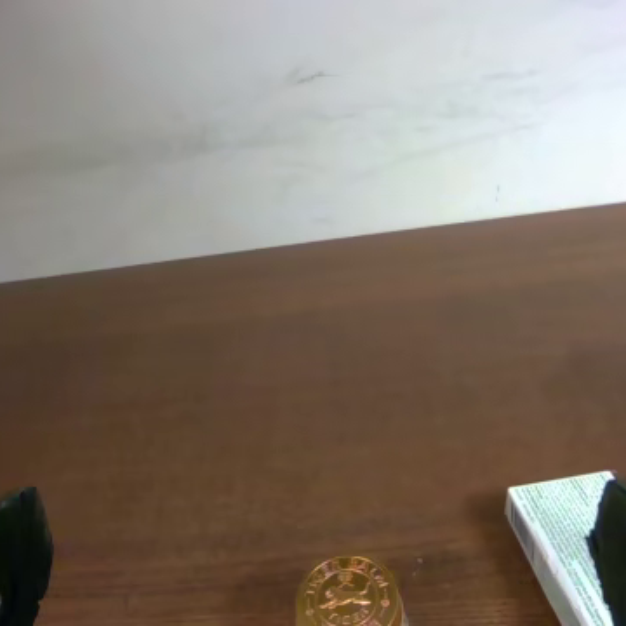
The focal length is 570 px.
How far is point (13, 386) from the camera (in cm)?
46.0
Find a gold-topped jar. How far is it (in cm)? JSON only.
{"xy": [350, 597], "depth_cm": 20.5}
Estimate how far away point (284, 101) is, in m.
0.550
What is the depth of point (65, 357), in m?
0.488
